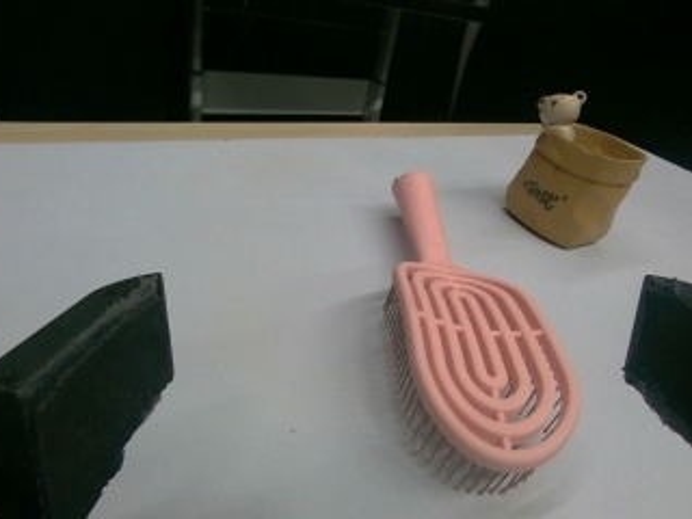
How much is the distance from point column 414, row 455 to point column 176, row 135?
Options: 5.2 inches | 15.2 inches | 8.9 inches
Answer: 15.2 inches
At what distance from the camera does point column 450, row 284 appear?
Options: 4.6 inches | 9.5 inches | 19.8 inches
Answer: 9.5 inches
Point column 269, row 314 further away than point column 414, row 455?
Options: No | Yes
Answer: Yes
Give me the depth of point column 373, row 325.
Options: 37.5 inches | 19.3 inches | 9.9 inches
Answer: 9.9 inches
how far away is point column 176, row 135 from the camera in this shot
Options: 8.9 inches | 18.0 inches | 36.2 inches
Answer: 18.0 inches
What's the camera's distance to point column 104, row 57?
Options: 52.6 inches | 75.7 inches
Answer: 52.6 inches
